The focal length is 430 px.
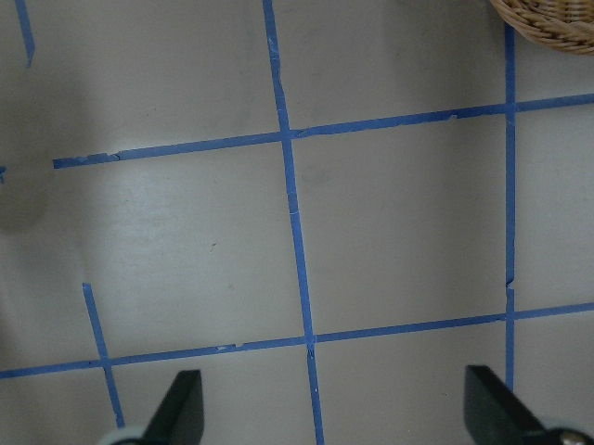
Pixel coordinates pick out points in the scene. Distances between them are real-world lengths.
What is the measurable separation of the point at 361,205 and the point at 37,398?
1.497ft

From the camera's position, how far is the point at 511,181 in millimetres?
466

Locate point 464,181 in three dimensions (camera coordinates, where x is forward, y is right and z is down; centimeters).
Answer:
(46.5, 17.8, -4.5)

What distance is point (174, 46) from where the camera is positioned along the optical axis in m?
0.429

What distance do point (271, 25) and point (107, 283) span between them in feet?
1.086

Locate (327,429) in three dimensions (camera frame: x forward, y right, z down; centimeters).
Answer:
(53.9, 3.5, 25.9)

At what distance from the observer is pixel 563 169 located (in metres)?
0.464

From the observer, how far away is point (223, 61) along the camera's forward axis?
1.421 feet

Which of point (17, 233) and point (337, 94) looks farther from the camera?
point (17, 233)

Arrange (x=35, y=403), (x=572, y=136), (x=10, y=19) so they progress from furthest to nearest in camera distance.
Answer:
(x=35, y=403), (x=572, y=136), (x=10, y=19)

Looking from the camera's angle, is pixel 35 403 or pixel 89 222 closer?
pixel 89 222

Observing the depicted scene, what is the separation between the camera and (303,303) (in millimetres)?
497

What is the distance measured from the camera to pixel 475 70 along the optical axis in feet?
1.438

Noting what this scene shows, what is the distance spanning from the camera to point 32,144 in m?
0.451

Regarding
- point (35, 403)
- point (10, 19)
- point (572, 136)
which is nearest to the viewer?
point (10, 19)

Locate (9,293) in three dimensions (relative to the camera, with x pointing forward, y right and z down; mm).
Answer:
(492, -331, 81)

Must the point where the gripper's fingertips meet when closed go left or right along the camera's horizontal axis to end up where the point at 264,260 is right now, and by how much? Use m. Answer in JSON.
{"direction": "left", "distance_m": 0.050}

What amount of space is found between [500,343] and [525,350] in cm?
3.3

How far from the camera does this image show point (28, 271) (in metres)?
0.485

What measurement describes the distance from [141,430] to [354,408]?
26.6cm

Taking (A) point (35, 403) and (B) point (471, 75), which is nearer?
(B) point (471, 75)

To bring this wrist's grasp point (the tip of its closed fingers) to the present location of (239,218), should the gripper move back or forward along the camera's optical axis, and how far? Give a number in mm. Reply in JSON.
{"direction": "forward", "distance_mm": 312}

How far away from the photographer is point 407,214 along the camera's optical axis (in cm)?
47.3

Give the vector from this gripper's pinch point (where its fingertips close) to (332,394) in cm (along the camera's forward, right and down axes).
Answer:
(36.7, 2.9, 15.2)

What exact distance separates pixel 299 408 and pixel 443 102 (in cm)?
39.2

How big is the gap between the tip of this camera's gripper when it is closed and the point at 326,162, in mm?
323

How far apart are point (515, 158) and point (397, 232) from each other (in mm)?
146
